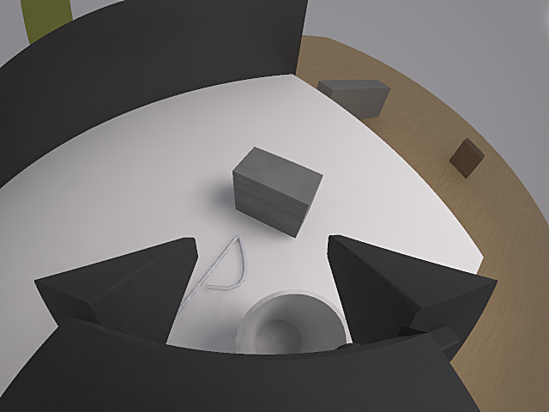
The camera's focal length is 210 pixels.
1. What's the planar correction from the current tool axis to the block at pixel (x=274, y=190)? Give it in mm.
8 right, then 6 up
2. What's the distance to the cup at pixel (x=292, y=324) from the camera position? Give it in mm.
193
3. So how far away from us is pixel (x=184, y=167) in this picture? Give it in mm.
303
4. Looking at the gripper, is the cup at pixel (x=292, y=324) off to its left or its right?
right
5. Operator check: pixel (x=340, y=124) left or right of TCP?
right
